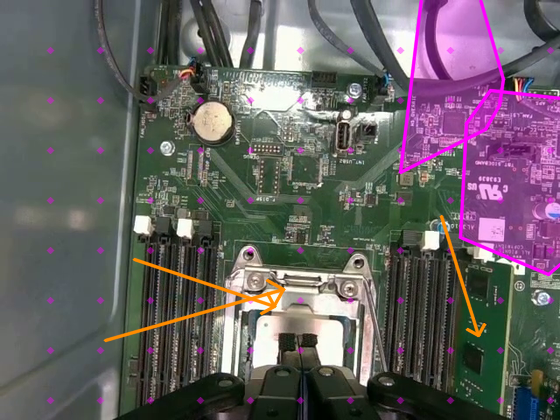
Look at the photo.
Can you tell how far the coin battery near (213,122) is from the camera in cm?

17.4

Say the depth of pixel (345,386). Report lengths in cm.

10.3

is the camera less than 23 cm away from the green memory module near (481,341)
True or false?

True

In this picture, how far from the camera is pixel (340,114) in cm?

16.7

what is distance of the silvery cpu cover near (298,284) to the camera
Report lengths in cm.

17.1

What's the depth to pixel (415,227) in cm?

17.5

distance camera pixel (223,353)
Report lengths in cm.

17.6

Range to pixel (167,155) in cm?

17.9

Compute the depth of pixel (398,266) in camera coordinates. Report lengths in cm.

17.4

